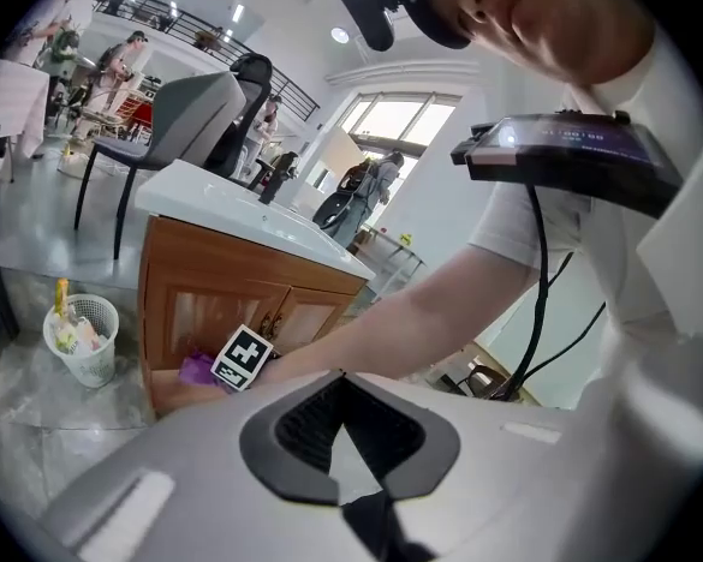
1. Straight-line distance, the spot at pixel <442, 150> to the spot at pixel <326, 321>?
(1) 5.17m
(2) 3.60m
2
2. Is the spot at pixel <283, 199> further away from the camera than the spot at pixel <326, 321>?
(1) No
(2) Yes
2
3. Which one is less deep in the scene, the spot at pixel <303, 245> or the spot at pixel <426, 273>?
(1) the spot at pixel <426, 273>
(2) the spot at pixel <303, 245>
2
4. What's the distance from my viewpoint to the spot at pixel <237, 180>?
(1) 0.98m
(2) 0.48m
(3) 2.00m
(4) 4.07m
1
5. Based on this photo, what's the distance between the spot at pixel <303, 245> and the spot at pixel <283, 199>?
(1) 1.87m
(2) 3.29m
2
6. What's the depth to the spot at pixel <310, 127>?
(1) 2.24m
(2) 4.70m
2
